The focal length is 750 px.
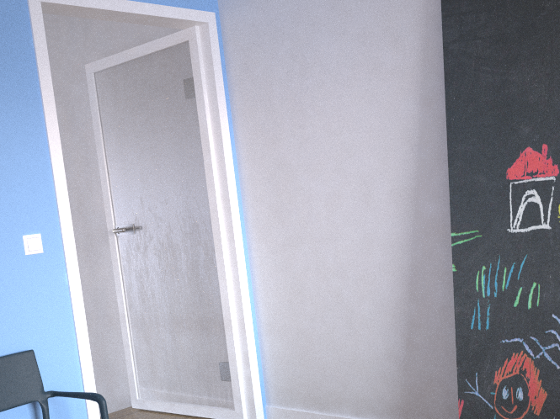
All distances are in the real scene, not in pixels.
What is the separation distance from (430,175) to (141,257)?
6.17 feet

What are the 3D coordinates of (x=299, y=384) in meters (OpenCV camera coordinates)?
(0.10, 0.89, 3.73)

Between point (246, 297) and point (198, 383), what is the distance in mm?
622

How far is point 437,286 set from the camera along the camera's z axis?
3139mm

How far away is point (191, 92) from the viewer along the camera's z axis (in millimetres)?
3920

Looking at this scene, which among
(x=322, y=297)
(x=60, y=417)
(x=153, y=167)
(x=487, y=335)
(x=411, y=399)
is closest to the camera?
(x=487, y=335)

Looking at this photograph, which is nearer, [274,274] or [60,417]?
[60,417]

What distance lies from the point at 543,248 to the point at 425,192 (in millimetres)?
621

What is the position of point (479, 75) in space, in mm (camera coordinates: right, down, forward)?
(746, -499, 2858)

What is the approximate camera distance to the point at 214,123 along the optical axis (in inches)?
152

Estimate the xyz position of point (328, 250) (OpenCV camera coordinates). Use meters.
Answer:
(0.23, 0.19, 3.53)

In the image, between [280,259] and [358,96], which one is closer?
[358,96]

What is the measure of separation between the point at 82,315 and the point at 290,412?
4.11 feet

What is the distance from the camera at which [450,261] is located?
309cm

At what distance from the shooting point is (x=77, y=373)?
3115mm

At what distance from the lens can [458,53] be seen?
9.59ft

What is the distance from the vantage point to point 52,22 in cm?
496

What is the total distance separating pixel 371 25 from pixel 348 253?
100 centimetres

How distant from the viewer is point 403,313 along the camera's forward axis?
3265 mm

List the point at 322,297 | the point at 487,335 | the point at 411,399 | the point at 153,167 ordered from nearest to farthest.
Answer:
the point at 487,335 → the point at 411,399 → the point at 322,297 → the point at 153,167

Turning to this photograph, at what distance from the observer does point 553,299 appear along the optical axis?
2.63 meters

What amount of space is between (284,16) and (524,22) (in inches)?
48.5

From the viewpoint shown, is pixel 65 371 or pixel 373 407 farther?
pixel 373 407
